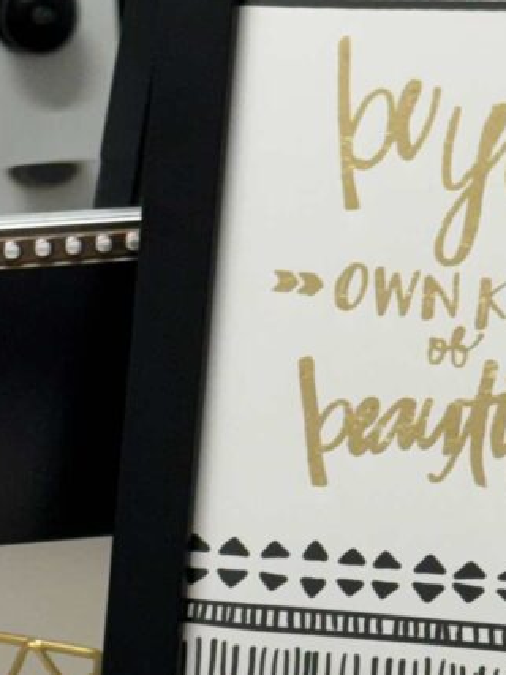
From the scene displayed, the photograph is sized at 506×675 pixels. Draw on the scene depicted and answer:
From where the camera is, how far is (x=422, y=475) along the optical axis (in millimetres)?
594

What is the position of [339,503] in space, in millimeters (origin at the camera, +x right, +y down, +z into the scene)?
(28, 53, 601)

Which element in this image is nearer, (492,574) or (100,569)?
(492,574)

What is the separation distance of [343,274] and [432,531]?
0.09 meters

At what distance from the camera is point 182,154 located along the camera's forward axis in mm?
623

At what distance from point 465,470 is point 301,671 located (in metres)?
0.08

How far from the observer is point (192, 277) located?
24.4 inches

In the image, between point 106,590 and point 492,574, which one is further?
point 106,590

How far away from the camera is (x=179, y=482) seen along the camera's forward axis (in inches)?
24.3

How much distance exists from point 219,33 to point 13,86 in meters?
0.09

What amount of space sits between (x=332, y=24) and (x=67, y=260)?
0.13 m

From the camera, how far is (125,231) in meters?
0.68

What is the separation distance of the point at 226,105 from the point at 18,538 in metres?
0.19

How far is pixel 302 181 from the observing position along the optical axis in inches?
24.1

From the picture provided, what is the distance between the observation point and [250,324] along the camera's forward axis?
0.62m

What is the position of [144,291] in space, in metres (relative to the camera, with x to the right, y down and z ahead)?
(-0.04, -0.01, 0.62)

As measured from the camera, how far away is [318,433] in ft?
1.99

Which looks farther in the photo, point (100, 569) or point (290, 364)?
point (100, 569)

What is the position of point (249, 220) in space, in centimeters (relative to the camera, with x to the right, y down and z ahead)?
(0, -4, 62)

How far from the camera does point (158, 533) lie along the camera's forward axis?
0.62 m

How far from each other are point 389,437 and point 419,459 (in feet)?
0.04
